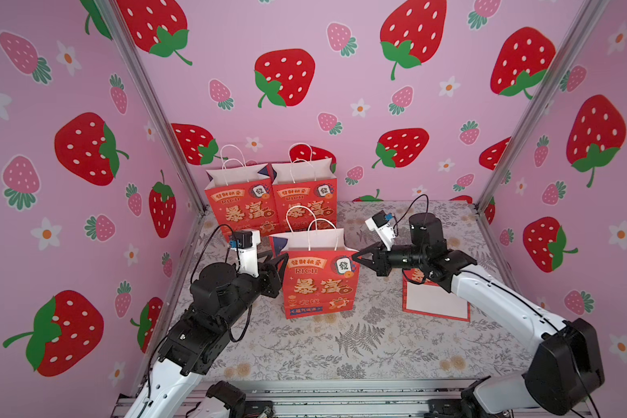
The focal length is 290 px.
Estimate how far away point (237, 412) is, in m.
0.66
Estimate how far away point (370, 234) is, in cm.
114.9
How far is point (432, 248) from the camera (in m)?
0.63
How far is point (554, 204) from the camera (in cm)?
87.2
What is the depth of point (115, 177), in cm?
77.3
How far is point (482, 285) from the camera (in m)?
0.54
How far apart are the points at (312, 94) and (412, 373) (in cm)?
87.9
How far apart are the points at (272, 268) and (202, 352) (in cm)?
19.6
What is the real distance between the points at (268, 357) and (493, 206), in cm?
102.9
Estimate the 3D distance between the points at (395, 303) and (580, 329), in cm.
55.2
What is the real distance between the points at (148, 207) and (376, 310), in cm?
79.0
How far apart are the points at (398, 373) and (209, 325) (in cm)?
56.5
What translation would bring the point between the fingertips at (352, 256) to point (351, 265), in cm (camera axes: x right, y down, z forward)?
-0.1, 2.2, 0.8
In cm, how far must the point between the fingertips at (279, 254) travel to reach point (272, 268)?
8.6
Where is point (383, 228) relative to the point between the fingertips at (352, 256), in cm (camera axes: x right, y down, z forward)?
6.8, -7.3, -6.4
